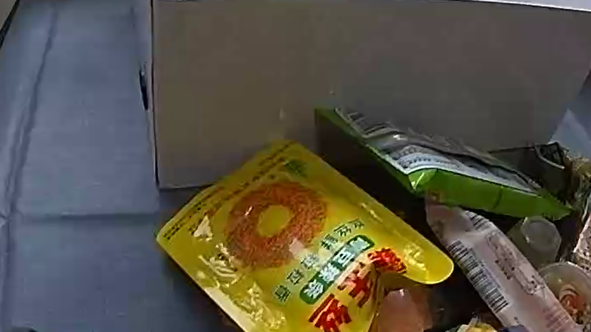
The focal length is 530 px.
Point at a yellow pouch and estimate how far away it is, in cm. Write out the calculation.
Position in the image: (288, 244)
Endpoints: (235, 321), (365, 192)
Size in the image = sqrt((365 - 235)**2 + (321 - 192)**2) = 183 px
True size ~ 8.2 cm
Depth = focal length * true size / size in the image = 530 * 8.2 / 183 = 23.7 cm
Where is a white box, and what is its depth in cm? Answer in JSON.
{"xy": [486, 41], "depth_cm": 26.7}
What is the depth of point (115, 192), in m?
0.286
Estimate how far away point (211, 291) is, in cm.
22.5
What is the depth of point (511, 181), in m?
0.273
